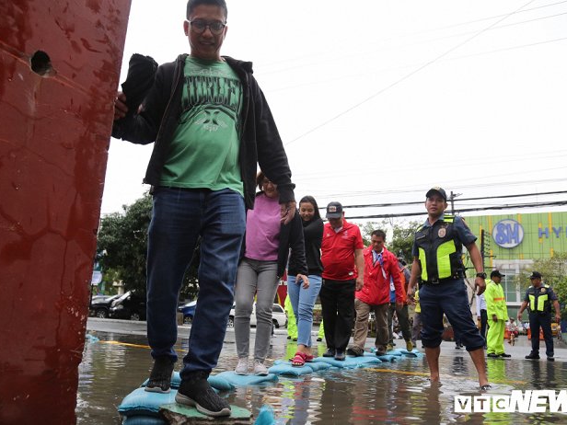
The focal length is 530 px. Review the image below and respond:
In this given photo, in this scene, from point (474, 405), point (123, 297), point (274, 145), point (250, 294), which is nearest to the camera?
point (274, 145)

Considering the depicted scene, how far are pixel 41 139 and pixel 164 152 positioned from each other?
0.91 meters

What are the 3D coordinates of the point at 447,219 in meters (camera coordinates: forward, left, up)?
(5.00, -1.57, -0.07)

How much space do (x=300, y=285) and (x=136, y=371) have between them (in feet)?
6.61

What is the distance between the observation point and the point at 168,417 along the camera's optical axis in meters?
2.30

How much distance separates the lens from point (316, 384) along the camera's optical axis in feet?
14.4

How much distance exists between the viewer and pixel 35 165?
5.76 ft

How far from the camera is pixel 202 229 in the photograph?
266 centimetres

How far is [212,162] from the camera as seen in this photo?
265cm

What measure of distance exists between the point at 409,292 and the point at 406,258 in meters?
32.0

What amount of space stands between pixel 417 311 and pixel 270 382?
9644 millimetres

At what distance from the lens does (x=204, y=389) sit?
93.3 inches

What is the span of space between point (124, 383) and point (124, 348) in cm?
369

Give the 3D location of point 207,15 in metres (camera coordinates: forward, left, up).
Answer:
(2.73, 0.39, 1.02)

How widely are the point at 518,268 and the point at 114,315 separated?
36428 millimetres

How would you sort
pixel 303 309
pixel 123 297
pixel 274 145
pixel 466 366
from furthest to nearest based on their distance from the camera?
pixel 123 297 > pixel 466 366 > pixel 303 309 > pixel 274 145

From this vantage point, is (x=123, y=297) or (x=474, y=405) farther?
(x=123, y=297)

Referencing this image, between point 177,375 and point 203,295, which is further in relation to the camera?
point 177,375

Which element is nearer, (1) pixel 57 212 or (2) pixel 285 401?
(1) pixel 57 212

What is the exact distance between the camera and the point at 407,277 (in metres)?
11.6

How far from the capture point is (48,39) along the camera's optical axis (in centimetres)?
182

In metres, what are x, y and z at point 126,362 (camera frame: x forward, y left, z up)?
(5.46, 1.62, -1.55)

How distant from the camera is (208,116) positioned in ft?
8.86
